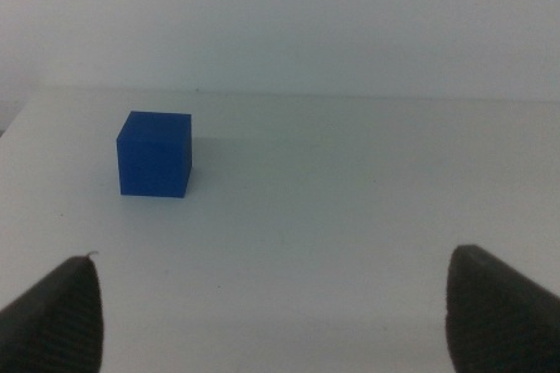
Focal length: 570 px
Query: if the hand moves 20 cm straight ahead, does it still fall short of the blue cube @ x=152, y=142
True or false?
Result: True.
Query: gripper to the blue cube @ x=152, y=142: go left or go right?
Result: Left.
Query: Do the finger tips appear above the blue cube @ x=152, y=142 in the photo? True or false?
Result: False.
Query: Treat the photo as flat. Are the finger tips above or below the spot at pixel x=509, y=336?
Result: Above.
